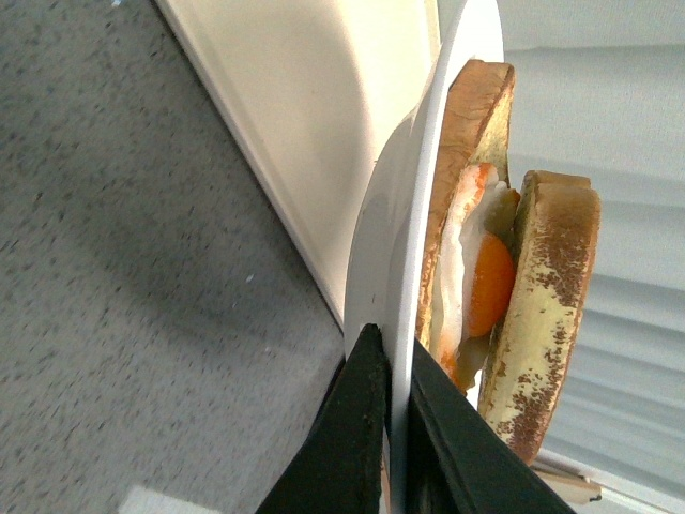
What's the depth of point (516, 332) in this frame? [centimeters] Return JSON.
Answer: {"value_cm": 12.5}
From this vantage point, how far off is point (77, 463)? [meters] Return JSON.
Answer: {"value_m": 0.168}
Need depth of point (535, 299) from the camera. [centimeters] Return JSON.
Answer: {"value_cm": 12.4}
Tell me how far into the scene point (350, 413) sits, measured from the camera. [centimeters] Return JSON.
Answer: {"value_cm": 6.9}
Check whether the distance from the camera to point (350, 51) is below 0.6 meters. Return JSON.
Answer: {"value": true}
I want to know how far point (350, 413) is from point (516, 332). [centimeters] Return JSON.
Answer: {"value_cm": 7.5}
